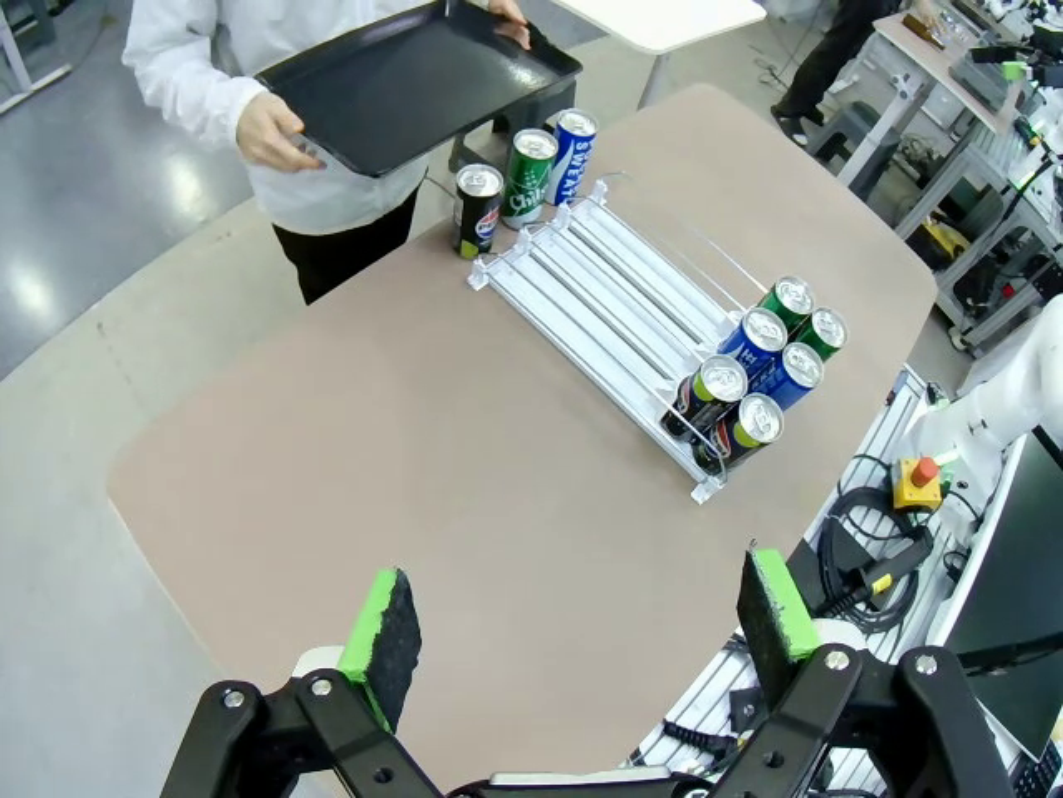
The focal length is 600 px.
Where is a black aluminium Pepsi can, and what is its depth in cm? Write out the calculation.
Position in the image: (477, 203)
Edge pixels: (456, 209), (499, 213)
Size in pixels = sqrt((499 - 456)^2 + (213 - 209)^2) = 43 px
Physical size ≈ 5.0 cm
Depth = focal length * physical size / size in pixels = 600 * 5.0 / 43 = 69.8 cm
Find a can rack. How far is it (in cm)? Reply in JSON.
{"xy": [636, 320], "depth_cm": 73.1}
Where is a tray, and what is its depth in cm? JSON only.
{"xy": [382, 92], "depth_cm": 59.9}
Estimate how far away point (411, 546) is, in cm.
58.3
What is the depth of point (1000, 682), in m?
0.71
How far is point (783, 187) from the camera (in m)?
0.91
